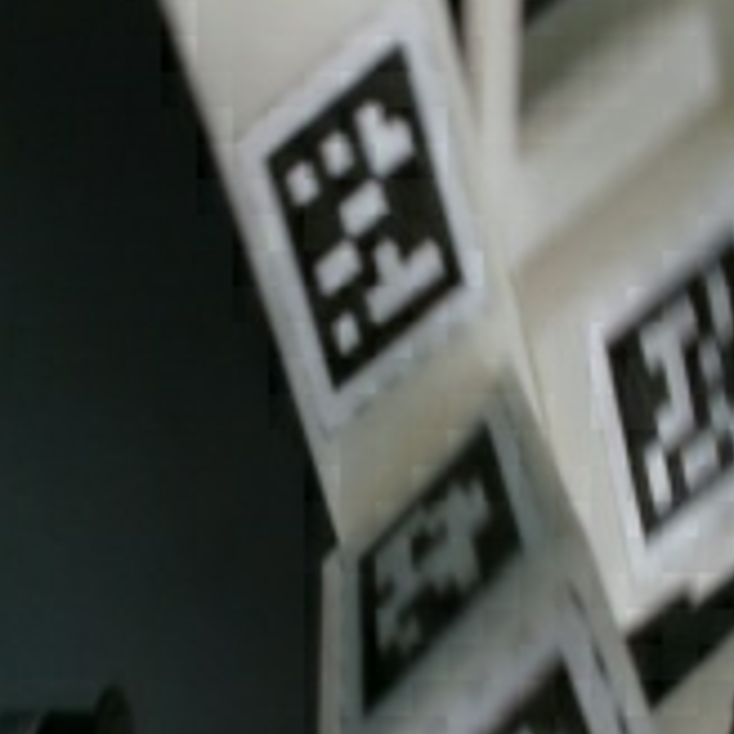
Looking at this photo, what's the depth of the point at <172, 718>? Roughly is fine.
22 centimeters
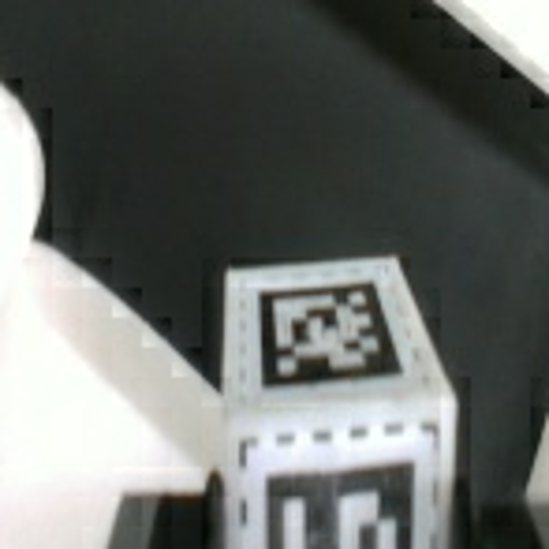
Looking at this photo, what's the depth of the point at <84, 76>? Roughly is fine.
20 centimeters
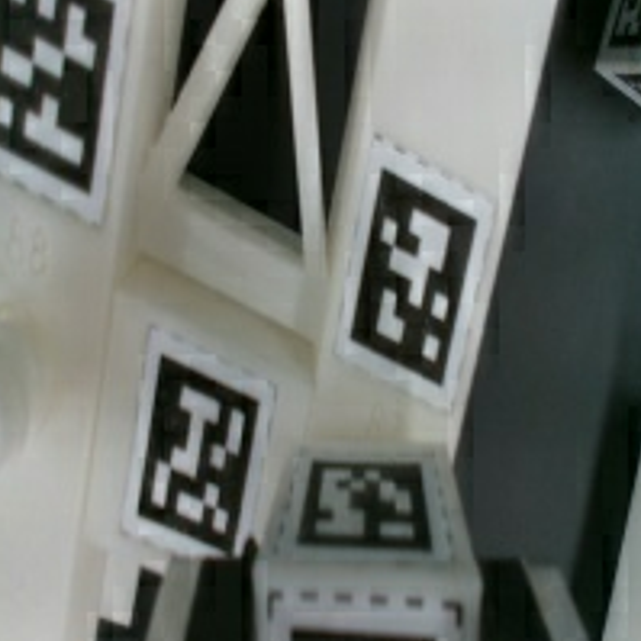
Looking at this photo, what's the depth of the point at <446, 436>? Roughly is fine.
10 centimeters
